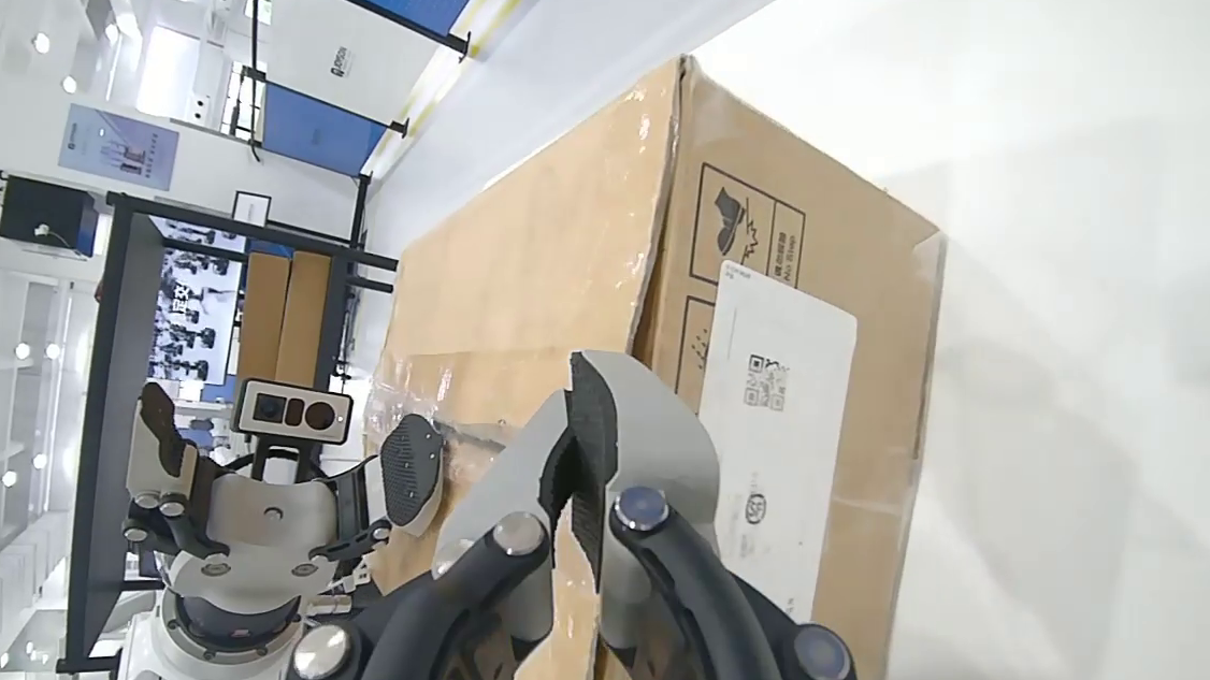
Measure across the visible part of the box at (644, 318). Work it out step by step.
Physical span ≈ 27.0 cm
Endpoints: (448, 218), (918, 460)
Span in the image = sqrt((918 - 448)^2 + (460 - 218)^2) = 529 px
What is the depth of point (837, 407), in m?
0.197
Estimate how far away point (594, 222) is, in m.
0.175
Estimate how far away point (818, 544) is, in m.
0.197
